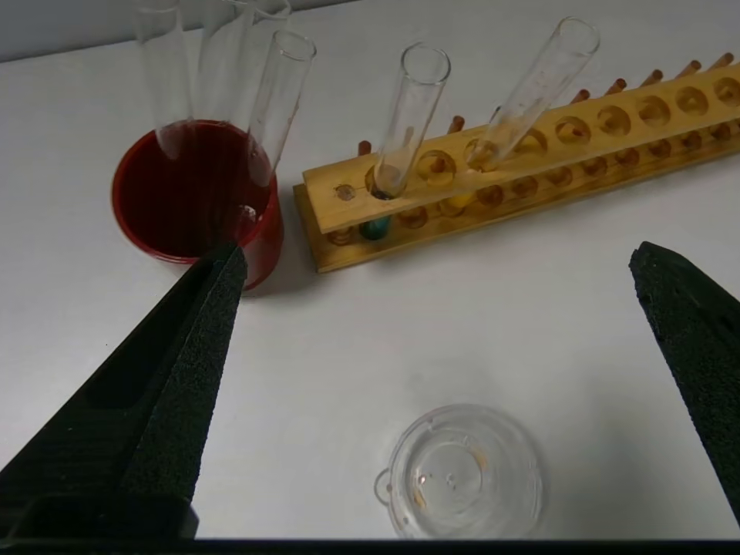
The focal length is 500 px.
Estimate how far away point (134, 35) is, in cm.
37.9
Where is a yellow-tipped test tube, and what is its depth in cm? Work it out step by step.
Position in the image: (526, 101)
Endpoints: (516, 86), (548, 108)
Span in the image = sqrt((548 - 516)**2 + (108 - 86)**2) = 39 px
True span ~ 1.8 cm
Depth = focal length * true span / span in the image = 500 * 1.8 / 39 = 23.1 cm
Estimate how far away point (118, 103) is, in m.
0.365
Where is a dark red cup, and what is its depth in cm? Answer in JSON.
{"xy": [195, 193], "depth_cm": 29.8}
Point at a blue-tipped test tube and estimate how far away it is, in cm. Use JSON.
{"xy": [403, 131], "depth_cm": 21.6}
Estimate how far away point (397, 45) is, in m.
0.406
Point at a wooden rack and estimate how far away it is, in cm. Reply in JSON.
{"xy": [588, 139], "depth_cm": 29.9}
